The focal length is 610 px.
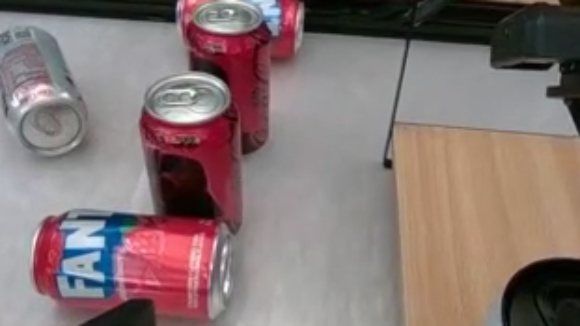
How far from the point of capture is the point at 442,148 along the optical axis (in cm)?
48.5

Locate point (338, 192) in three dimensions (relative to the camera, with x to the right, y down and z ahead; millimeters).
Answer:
(41, 26, 505)

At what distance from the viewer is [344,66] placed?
0.645 metres

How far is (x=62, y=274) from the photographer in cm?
37.0

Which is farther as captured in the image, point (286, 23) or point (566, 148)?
point (286, 23)

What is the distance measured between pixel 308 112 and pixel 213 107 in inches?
8.28

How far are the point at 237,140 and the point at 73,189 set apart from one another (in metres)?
0.174

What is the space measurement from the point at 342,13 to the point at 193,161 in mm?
379

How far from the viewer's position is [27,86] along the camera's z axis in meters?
0.492

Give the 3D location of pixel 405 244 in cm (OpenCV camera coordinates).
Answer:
(7.9, 5.7, 41.1)

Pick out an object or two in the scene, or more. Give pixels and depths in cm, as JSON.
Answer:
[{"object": "fallen red can", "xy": [135, 267], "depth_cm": 36.8}]

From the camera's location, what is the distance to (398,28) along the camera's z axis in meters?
0.686

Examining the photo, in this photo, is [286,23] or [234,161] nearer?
[234,161]

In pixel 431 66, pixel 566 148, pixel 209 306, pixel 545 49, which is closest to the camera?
pixel 545 49

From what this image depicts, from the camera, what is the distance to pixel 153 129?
37.8 cm

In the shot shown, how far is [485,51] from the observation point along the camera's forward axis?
68.1cm

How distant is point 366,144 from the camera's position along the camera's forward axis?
552 mm

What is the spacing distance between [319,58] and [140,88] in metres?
0.189
